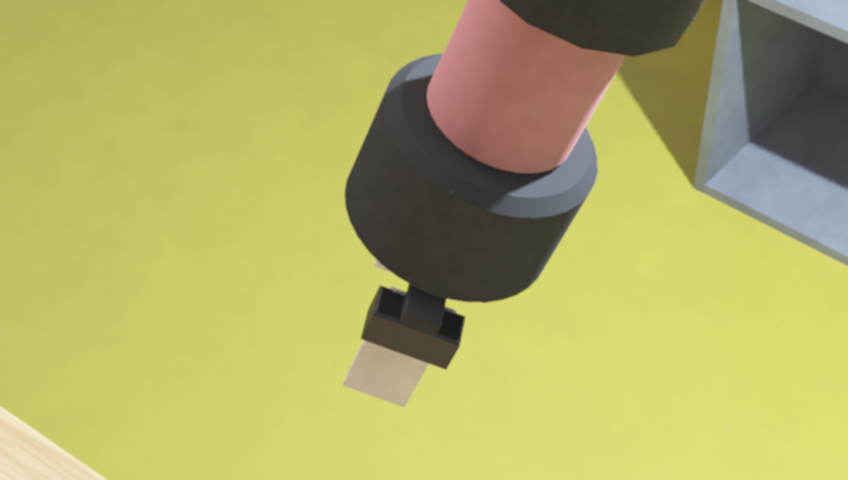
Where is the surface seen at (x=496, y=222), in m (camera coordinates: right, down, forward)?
(0.022, -0.005, 0.459)

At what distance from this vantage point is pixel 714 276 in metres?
1.609

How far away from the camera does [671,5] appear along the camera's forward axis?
0.405 meters

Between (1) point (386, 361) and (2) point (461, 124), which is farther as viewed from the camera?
(1) point (386, 361)

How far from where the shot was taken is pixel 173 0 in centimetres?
197.4

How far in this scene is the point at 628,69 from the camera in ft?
6.110

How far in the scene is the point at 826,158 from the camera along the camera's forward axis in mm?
1722

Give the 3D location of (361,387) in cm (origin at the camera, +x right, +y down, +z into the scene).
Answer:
(-2.2, 5.1, 52.6)

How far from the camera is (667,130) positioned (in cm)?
178.0

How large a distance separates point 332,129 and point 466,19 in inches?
53.09

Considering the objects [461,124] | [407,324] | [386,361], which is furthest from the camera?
[386,361]

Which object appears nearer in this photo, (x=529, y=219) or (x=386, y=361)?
(x=529, y=219)

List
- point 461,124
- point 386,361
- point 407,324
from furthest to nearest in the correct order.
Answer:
point 386,361, point 407,324, point 461,124

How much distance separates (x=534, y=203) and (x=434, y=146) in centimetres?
3.5

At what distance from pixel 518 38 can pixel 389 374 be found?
0.143 meters

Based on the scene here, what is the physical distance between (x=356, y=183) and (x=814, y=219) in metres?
1.246

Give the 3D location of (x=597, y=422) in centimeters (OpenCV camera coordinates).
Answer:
(16.8, 17.7, 147.0)

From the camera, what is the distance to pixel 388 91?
1.560ft

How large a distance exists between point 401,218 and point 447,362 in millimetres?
54

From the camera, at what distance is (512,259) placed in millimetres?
474

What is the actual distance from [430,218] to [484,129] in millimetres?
33

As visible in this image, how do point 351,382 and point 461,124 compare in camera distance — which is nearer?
point 461,124

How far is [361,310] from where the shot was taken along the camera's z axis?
157.9 cm
